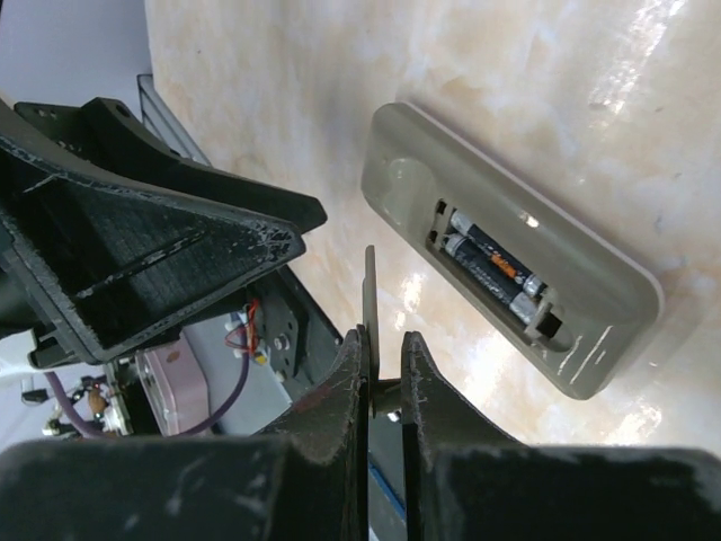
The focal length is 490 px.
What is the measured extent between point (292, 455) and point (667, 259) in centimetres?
13.3

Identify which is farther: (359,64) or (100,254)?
(359,64)

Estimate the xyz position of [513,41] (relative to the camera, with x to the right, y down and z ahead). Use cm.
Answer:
(5.0, -7.5, 15.4)

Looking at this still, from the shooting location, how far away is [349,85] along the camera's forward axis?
238 millimetres

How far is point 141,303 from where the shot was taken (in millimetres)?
189

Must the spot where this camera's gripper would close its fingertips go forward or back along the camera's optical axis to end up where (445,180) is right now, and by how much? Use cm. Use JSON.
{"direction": "forward", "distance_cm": 2.2}

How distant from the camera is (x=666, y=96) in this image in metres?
0.120

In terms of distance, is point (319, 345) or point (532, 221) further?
point (319, 345)

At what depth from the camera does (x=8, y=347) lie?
0.353m

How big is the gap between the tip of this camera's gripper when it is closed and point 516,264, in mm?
47

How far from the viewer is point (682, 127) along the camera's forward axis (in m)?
0.118

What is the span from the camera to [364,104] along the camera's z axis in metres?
0.233

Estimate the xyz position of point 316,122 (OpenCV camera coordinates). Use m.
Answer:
(-0.024, -0.083, 0.276)

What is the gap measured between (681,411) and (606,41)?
0.110 metres

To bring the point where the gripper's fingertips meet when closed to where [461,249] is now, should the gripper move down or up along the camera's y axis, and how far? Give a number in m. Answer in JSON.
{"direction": "up", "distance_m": 0.029}

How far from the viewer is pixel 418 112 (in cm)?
19.2

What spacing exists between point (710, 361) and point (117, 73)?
62.8cm

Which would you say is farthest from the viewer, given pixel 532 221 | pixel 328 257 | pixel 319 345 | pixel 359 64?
pixel 319 345

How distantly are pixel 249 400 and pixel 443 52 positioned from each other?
0.450m

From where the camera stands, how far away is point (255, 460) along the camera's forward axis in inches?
1.34

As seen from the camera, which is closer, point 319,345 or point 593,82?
point 593,82

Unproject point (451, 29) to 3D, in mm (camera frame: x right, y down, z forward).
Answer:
(33, -88, 176)

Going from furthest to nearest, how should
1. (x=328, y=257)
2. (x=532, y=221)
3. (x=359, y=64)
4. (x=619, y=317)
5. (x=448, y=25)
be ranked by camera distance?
1. (x=328, y=257)
2. (x=359, y=64)
3. (x=448, y=25)
4. (x=532, y=221)
5. (x=619, y=317)

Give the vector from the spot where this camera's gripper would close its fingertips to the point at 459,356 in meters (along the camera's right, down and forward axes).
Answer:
(0.036, 0.018, 0.073)

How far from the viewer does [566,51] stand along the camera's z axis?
0.459 ft

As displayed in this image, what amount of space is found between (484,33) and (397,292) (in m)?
0.130

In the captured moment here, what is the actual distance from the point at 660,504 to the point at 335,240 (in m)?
0.267
